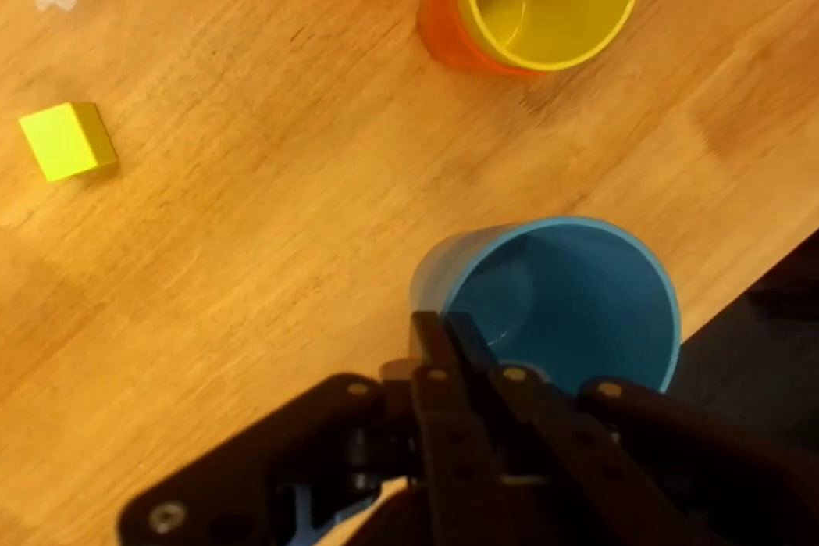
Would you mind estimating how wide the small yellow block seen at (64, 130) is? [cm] 3.9 cm
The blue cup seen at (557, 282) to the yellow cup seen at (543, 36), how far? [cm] 15.6 cm
